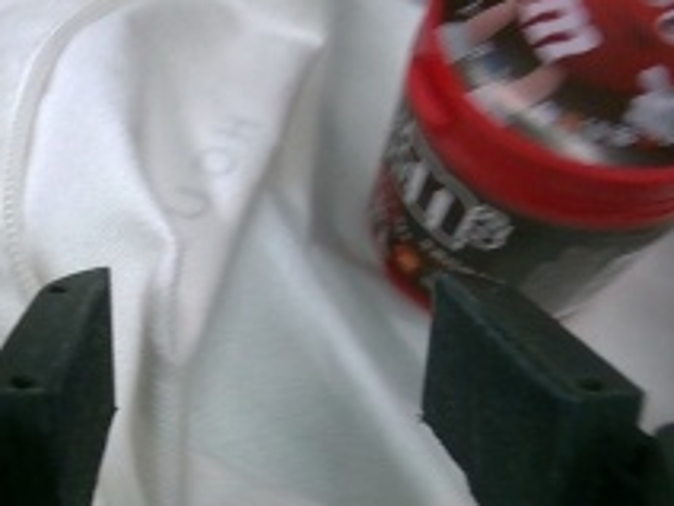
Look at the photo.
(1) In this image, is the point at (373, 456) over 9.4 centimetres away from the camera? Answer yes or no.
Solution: Yes
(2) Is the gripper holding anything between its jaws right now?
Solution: No, the dark jaws are open with nothing gripped between them.
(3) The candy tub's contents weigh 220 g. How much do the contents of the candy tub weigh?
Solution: The contents of the candy tub weigh 220 g.
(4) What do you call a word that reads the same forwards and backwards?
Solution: It is called a palindrome.
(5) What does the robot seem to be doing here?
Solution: Possibly reaching toward white fabric
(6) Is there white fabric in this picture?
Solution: Yes, there is white fabric in view.
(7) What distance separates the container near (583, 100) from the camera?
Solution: Approx. 12.5 centimetres
